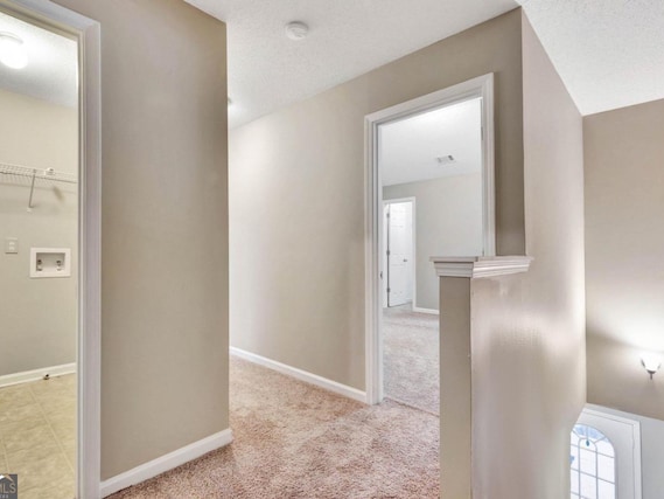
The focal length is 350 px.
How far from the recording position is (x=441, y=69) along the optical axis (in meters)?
2.24

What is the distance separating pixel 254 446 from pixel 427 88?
243 centimetres

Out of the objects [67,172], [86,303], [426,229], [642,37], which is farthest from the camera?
[426,229]

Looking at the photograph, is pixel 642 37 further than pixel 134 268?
Yes

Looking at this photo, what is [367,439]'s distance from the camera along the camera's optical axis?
2.03 m

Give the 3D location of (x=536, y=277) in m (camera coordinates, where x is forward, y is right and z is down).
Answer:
(2.13, 1.21, 0.17)

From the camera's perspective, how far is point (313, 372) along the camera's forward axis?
2873 millimetres

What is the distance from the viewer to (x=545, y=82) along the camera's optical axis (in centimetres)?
240

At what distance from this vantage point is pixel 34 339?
9.61ft

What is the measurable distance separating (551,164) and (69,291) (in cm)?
416

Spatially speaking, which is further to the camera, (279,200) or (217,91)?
(279,200)

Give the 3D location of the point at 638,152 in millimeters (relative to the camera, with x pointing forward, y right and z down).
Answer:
(3424, 2897, -917)

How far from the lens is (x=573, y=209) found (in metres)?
3.23

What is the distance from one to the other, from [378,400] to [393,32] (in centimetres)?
245

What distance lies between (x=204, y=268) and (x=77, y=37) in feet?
3.86

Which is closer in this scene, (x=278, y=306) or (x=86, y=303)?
(x=86, y=303)

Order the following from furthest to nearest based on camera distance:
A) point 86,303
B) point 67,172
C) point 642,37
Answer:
1. point 67,172
2. point 642,37
3. point 86,303

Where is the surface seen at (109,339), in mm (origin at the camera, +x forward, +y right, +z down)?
(1509, -1001, 403)

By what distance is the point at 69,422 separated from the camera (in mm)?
2162

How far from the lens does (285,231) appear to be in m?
3.15

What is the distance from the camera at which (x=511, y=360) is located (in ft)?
5.46

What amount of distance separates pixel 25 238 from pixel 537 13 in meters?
4.13

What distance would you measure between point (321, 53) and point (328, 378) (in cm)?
238
